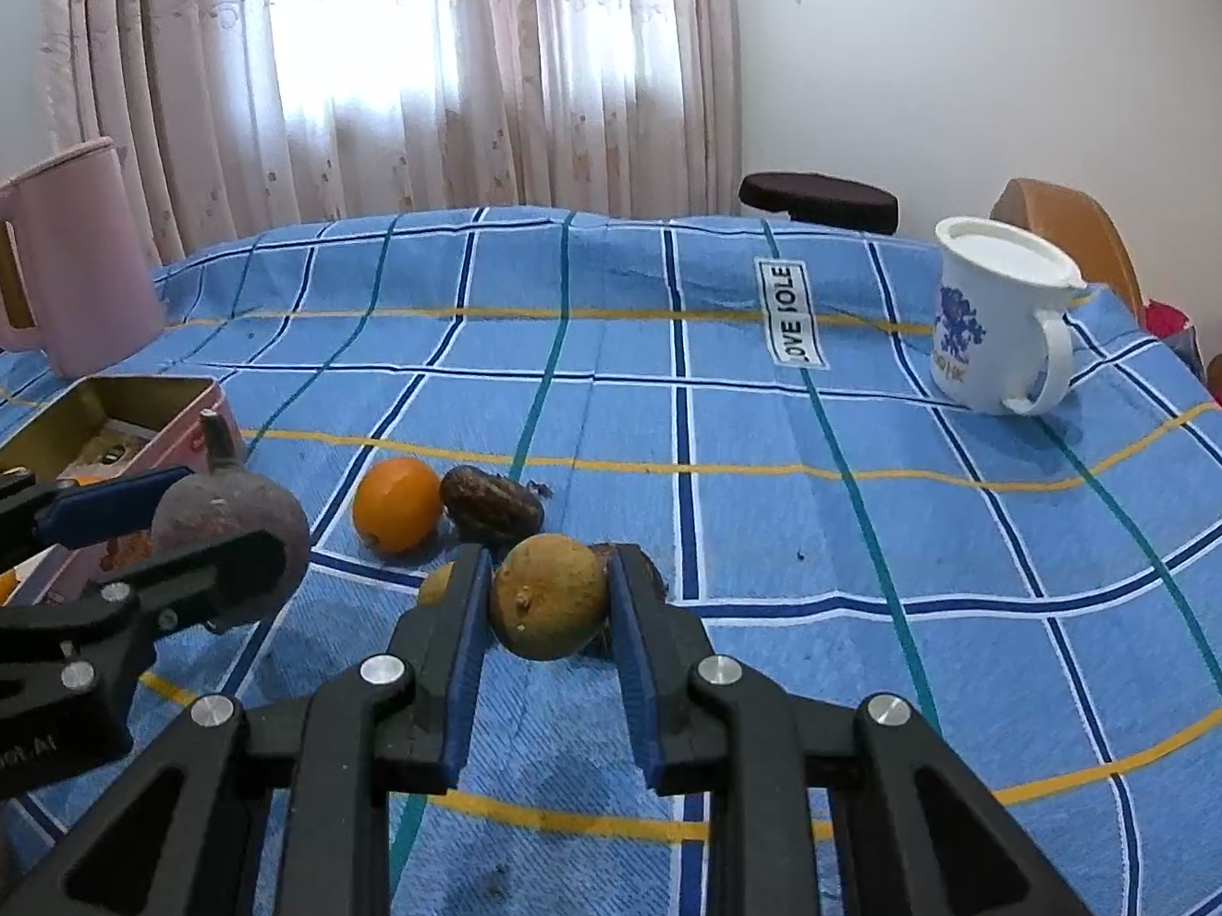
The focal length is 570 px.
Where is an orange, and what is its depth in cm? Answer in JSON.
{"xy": [396, 506], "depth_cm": 20.8}
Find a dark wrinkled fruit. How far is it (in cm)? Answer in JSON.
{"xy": [493, 510], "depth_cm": 20.6}
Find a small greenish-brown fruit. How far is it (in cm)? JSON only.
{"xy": [549, 593], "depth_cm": 10.9}
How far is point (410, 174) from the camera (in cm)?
127.8
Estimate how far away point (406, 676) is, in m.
0.077
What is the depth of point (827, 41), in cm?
174.7
